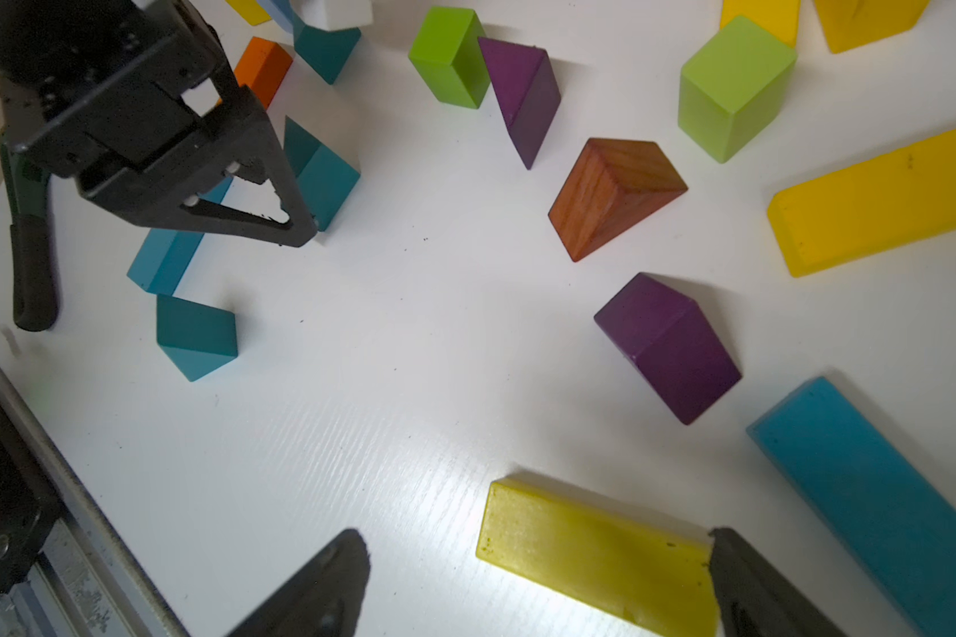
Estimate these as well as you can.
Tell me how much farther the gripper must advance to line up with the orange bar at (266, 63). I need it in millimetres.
253 millimetres
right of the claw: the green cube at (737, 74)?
Yes
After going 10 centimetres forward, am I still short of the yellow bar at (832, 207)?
No
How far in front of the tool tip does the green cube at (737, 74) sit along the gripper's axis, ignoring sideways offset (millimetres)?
110 millimetres
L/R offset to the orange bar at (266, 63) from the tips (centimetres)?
18.8 centimetres left
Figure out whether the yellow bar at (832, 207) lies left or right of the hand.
Right
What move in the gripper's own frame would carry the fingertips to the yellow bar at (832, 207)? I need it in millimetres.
108 millimetres right, 64 millimetres up, 82 millimetres forward
